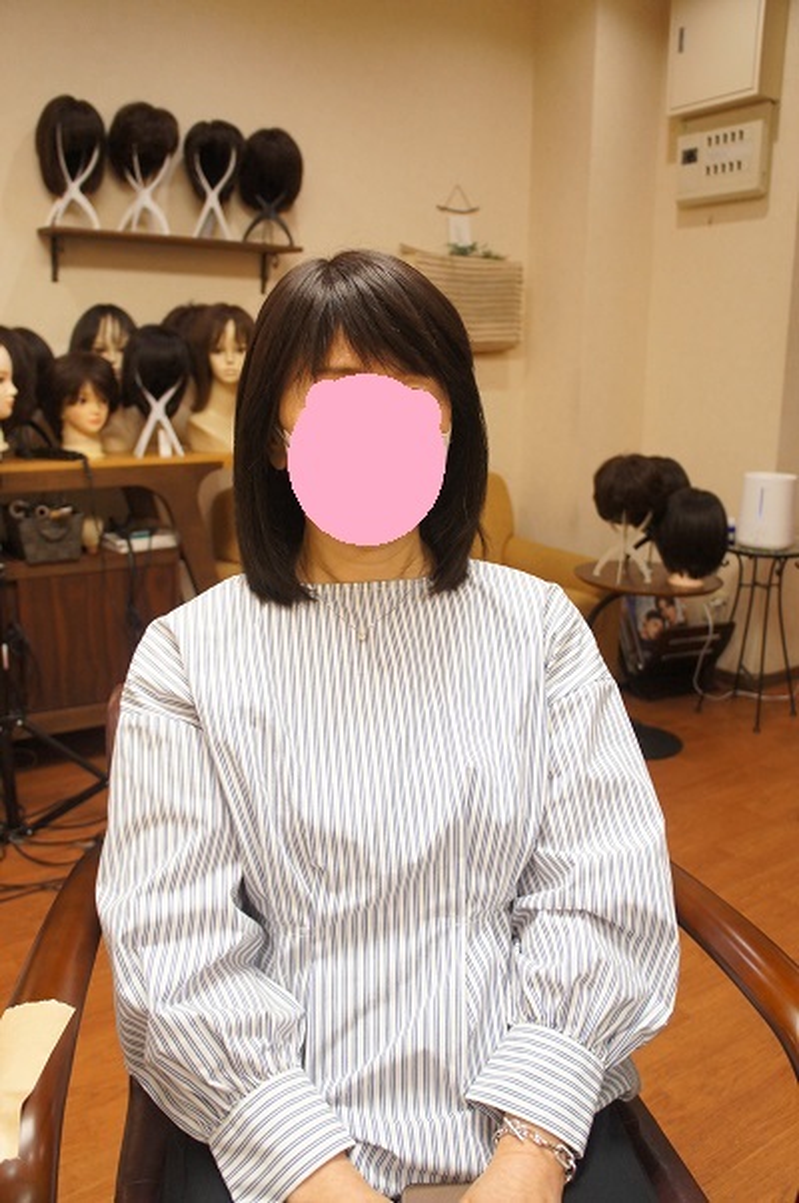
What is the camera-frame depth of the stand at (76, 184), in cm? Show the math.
Opposite edges: (58, 128), (53, 227)
True size parallel to the image plane ≈ 31.2 cm
Size in the image = √((58 - 53)² + (227 - 128)²) = 99 px
Focal length ≈ 930 px
Depth = focal length × true size / size in the image = 930 × 31.2 / 99 = 293.1 cm
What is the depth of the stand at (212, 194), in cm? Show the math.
Opposite edges: (232, 149), (231, 239)
True size parallel to the image plane ≈ 30.9 cm
Size in the image = √((232 - 231)² + (239 - 149)²) = 90 px
Depth = focal length × true size / size in the image = 930 × 30.9 / 90 = 319.3 cm
